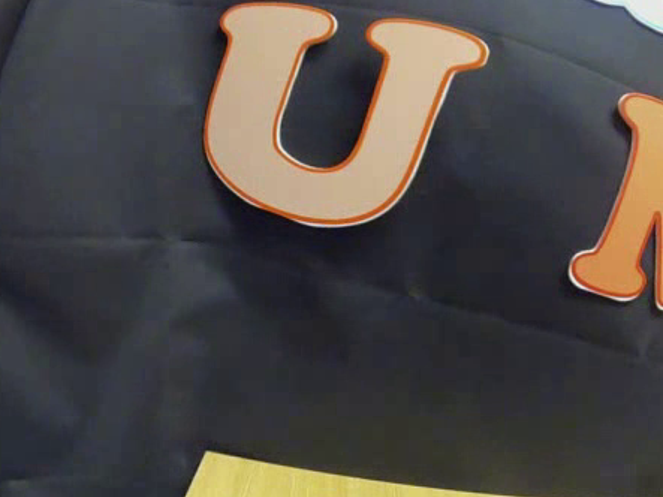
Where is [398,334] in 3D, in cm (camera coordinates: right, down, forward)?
(8.8, 12.4, 60.6)

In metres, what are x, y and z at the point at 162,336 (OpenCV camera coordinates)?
(-0.237, 0.132, 0.630)

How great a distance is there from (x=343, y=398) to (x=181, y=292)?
28.1 cm

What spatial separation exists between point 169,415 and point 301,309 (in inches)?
11.12

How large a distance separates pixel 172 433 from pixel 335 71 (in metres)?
0.622

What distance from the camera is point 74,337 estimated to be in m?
0.581

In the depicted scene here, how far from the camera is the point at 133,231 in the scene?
1.933ft

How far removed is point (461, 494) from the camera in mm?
667

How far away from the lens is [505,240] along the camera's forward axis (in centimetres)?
56.8

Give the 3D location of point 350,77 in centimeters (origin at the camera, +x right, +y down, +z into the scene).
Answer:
(2.4, -23.5, 54.0)

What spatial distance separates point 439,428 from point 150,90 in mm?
661

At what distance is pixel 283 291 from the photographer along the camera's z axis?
0.612 metres

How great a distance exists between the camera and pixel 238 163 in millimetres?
582

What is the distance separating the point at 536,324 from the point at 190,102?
0.547m

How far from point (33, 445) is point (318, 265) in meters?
0.507

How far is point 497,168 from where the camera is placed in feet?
1.788

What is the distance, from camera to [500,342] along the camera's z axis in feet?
1.977

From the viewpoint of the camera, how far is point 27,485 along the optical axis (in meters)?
0.525
